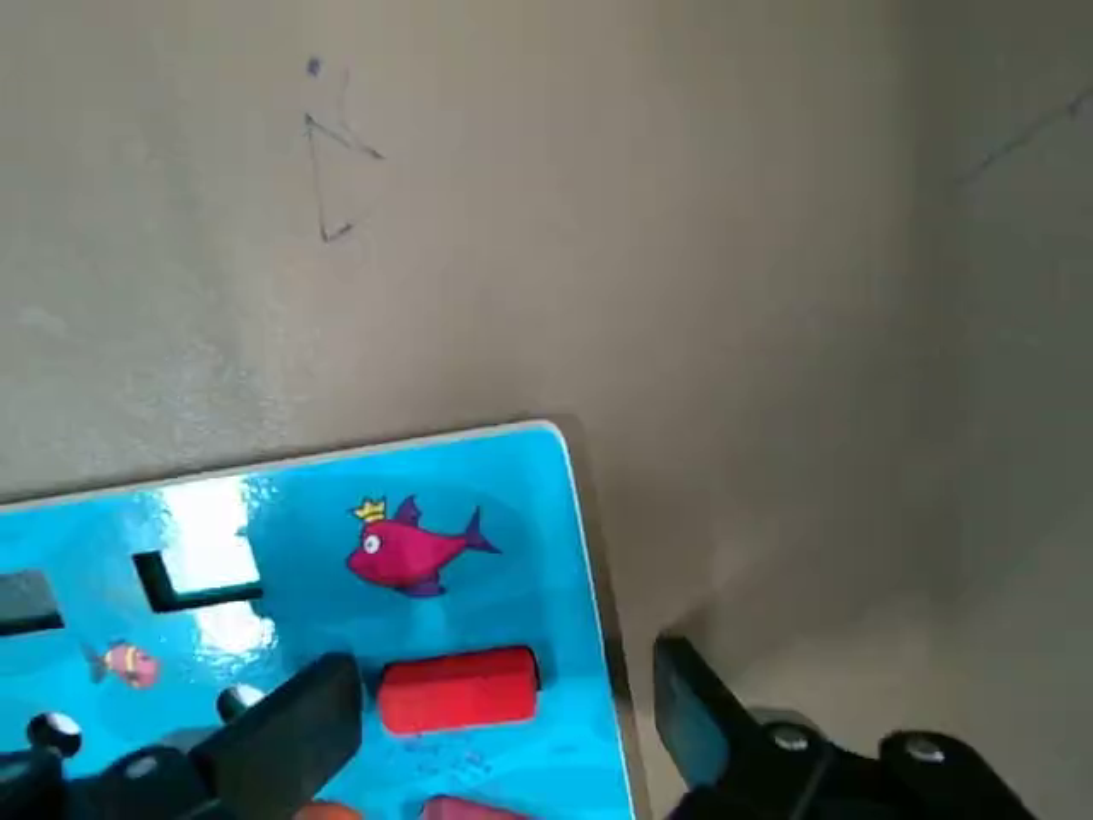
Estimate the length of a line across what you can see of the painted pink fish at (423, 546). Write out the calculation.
Real size ~ 2.9 cm
Edges: (358, 541), (500, 552)
Apparent size = sqrt((500 - 358)**2 + (552 - 541)**2) = 142 px
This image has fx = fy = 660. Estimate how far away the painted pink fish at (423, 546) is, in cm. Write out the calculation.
Distance from the camera = focal length * real size / apparent size = 660 * 2.9 / 142 = 13.5 cm
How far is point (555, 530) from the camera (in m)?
0.137
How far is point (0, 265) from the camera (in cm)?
12.7
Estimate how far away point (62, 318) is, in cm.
12.9
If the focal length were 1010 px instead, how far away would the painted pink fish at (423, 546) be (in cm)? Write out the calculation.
Distance from the camera = focal length * real size / apparent size = 1010 * 2.9 / 142 = 20.6 cm
